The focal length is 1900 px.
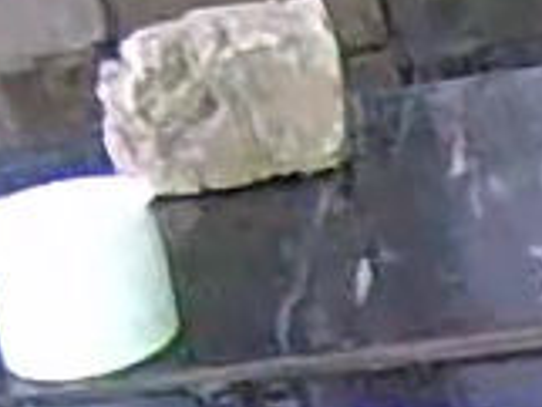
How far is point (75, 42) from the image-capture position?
111.54 inches

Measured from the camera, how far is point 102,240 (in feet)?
2.266

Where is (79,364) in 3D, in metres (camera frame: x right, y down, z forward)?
(-0.069, 0.059, 0.692)

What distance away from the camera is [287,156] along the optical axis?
830mm

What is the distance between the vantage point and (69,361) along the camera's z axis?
69.2 cm

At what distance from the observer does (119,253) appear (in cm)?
68.9

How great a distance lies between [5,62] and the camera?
2861mm

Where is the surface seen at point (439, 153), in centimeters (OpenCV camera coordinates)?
(7.3, -2.2, 82.4)

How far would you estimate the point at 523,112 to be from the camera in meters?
0.867

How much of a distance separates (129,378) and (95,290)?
0.049 m

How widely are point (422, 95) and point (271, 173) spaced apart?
82mm

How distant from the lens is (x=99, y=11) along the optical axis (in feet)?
9.287

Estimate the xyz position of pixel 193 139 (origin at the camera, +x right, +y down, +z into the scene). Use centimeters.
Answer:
(-3.3, -2.7, 82.1)

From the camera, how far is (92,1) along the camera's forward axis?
2.826 meters
